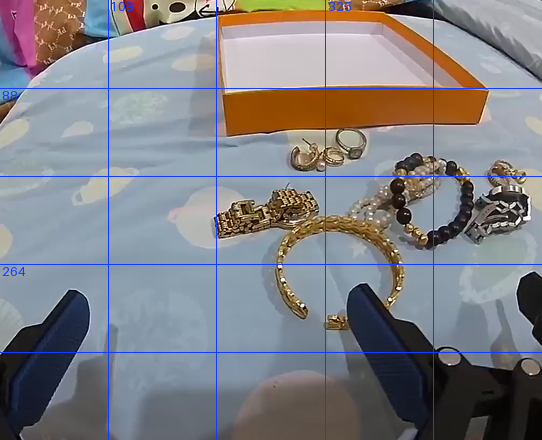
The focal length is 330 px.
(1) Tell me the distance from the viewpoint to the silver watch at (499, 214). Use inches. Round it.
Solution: ~6 inches.
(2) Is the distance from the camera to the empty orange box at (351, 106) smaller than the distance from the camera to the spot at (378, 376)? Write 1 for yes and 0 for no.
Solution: 0
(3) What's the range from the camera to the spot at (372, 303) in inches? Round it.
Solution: ~4 inches.
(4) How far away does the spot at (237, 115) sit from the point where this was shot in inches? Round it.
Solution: ~8 inches.
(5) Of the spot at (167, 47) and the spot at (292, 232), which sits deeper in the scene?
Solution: The spot at (167, 47).
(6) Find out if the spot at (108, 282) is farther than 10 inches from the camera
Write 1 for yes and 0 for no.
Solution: 0
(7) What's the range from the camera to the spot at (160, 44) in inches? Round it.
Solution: ~14 inches.
